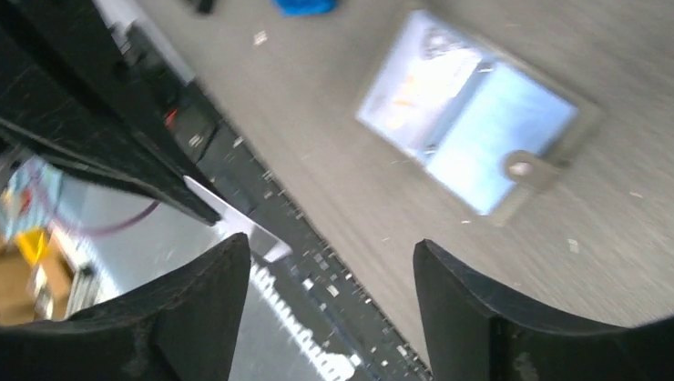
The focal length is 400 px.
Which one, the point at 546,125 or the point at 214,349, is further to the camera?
the point at 546,125

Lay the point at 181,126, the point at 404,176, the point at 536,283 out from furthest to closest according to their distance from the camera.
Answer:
the point at 181,126 > the point at 404,176 > the point at 536,283

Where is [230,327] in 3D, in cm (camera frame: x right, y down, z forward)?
(-3.3, 4.3, 12.1)

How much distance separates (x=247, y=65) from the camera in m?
0.42

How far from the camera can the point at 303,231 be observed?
1.389ft

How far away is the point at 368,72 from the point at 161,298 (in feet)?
0.96

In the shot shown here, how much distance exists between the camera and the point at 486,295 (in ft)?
0.29

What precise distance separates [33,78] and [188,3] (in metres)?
0.36

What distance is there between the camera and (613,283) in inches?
10.39

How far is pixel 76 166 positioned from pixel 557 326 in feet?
0.65

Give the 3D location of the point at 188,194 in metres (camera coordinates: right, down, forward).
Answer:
(-0.068, 0.002, 0.180)

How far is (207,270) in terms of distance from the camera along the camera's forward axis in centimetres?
10.1

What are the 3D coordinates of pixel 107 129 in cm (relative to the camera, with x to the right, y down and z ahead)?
(-8.8, -2.3, 15.0)

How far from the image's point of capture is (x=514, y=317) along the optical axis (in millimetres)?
70

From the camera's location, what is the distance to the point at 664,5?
8.74 inches

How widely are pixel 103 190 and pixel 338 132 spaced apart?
0.51 m

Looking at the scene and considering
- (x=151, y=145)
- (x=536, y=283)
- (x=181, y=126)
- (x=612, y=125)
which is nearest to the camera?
(x=151, y=145)

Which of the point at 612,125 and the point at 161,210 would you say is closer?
the point at 612,125

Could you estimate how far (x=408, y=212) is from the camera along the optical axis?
346mm

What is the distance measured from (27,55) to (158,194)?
0.07 metres

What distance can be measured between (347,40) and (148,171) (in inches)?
9.23

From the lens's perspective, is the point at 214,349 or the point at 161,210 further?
the point at 161,210

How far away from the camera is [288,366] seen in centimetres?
48.5
